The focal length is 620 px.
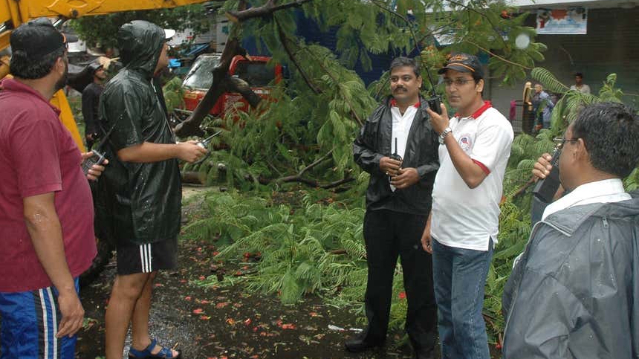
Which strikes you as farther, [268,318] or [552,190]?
[268,318]

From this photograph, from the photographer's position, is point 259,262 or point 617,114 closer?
point 617,114

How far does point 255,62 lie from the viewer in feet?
38.4

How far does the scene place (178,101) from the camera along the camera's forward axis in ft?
32.5

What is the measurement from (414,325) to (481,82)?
164cm

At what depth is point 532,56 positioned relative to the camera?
22.5 ft

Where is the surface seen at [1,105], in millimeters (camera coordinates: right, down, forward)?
(-1344, -310, 2620)

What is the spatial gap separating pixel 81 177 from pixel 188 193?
21.5 ft

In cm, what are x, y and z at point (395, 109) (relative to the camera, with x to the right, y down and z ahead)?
(51, -47, 419)

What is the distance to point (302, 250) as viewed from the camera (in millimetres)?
5807

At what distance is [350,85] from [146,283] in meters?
3.81

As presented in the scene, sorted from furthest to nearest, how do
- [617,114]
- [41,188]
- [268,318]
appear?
[268,318] → [41,188] → [617,114]

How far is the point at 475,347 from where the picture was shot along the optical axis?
3.29 m

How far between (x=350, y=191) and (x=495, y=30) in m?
2.47

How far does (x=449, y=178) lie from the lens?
341cm

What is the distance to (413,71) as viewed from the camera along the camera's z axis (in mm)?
4052

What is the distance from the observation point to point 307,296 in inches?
215

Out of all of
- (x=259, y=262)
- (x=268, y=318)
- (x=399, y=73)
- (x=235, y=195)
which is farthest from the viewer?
(x=235, y=195)

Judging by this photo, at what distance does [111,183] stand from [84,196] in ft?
2.54

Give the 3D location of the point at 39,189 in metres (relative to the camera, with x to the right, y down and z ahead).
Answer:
(-1.15, 0.04, 2.56)

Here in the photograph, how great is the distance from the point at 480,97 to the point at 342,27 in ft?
12.7

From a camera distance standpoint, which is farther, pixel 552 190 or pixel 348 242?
pixel 348 242

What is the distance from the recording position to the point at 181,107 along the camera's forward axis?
10.4 m
